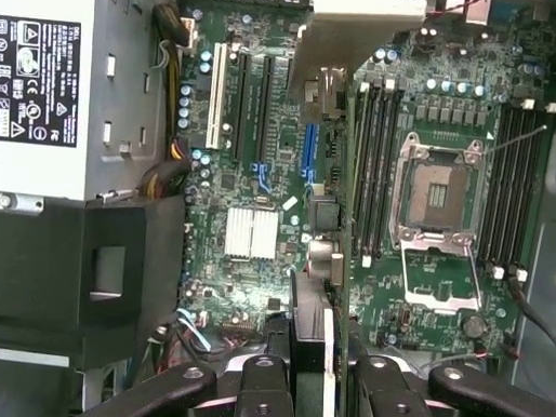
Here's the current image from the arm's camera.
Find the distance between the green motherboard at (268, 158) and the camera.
36.7 centimeters
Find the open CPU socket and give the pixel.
(435, 196)
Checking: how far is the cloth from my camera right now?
I can't spot any cloth.
